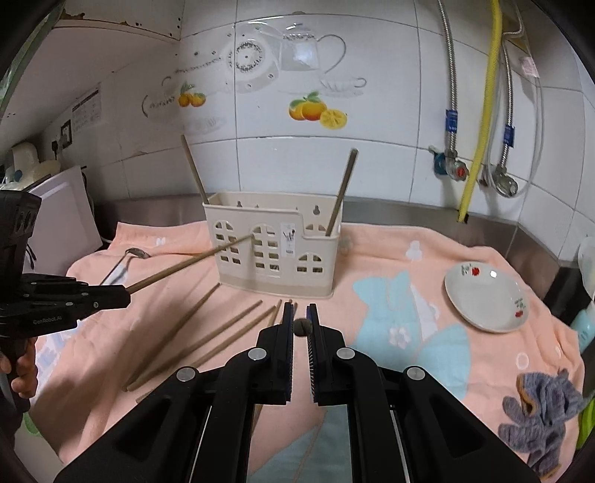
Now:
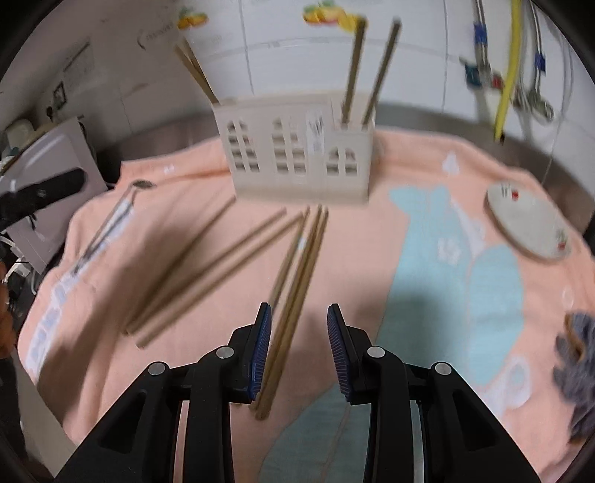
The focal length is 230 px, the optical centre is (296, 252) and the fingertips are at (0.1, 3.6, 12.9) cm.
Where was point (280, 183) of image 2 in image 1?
[258, 278]
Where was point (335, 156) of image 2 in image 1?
[304, 259]
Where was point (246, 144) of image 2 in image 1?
[231, 242]
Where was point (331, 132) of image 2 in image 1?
[301, 239]
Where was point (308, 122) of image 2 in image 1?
[282, 232]
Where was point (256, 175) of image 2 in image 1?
[238, 269]
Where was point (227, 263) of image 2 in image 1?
[212, 346]
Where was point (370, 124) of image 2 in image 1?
[336, 229]
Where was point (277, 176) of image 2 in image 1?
[256, 272]
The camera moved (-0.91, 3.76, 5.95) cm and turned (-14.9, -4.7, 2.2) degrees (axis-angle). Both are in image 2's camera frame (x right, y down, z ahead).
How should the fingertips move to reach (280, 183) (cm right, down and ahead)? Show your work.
Match in image 1: (258, 278)
Lens distortion: small
Corrected for the turn = (258, 278) rotated by (14.9, 4.7, -2.2) degrees = (277, 219)
Shift in y = 219 - 183 = 36 px
Pixels from centre = 219 - 252 = -33 px
Depth = (focal length * move down - pixels from centre * move ahead) / shift = (230 * 3.76 - (-33) * 5.95) / 36 = (864.8 - (-196.35)) / 36 = 1061.15 / 36 = 29.5 cm
Right of the camera: about -2.2 cm
Down from the camera: about -9.2 cm
Offset = (right, down, depth) - fingertips = (-2.2, -9.2, 29.5) - (0.1, 3.6, 12.9) = (-2.3, -12.8, 16.6) cm
Between the fingers? no
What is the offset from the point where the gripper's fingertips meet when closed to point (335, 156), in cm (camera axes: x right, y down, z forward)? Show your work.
Match in image 1: (304, 259)
Lens distortion: too large to triangulate
Estimated depth: about 24.3 cm
Right of the camera: about 4.4 cm
Down from the camera: about -11.0 cm
Offset = (right, down, depth) - fingertips = (4.4, -11.0, 24.3) - (0.1, 3.6, 12.9) = (4.3, -14.6, 11.4) cm
Between the fingers? no
